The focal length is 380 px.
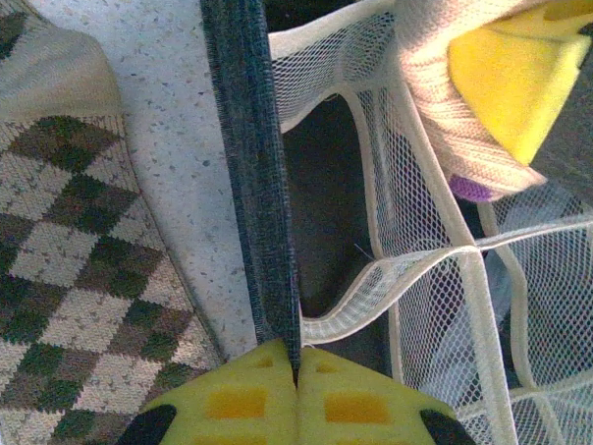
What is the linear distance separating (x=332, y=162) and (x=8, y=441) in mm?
174

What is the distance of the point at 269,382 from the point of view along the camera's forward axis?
71 mm

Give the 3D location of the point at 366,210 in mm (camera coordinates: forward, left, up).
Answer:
(192, -35, 6)

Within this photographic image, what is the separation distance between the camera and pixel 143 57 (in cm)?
17.4

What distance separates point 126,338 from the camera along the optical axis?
0.492ft

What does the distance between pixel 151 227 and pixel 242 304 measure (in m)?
0.053

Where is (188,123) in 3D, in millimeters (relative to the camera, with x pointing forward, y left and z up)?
(176, 50, 46)

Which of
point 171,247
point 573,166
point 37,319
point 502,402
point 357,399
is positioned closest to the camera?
point 357,399

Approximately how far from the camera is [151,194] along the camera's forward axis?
168mm

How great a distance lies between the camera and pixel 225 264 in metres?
0.174

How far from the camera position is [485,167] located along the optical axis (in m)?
0.122

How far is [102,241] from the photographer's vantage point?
0.495 feet

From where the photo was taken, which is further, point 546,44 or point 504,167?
point 504,167

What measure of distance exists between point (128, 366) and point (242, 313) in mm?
51

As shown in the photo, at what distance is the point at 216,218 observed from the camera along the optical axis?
0.175 meters

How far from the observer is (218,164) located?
17.8 centimetres

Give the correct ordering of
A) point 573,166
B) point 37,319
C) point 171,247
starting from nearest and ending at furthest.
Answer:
point 573,166 < point 37,319 < point 171,247

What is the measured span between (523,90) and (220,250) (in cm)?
12.9

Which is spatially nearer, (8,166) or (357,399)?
(357,399)

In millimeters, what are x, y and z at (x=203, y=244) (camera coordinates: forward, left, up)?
(172, 42, -10)

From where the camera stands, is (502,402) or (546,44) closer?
(546,44)

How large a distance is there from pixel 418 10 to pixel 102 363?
0.527ft

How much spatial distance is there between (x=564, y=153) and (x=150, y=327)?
5.93 inches
